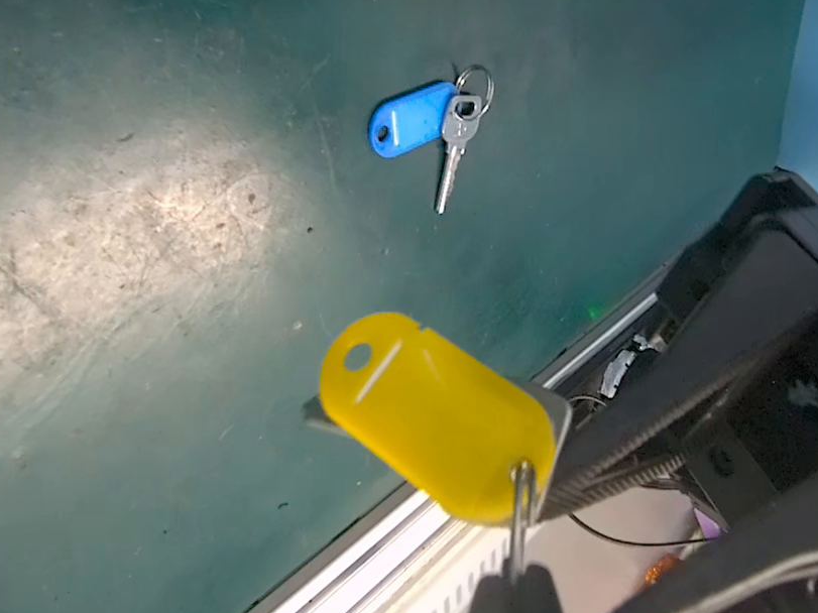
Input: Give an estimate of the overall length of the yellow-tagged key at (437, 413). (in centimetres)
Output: 4.5 centimetres
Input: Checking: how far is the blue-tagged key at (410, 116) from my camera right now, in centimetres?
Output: 28.0 centimetres
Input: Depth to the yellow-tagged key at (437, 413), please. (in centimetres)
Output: 11.7 centimetres
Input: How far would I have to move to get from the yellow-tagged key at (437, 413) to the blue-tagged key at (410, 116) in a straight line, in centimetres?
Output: 18.0 centimetres
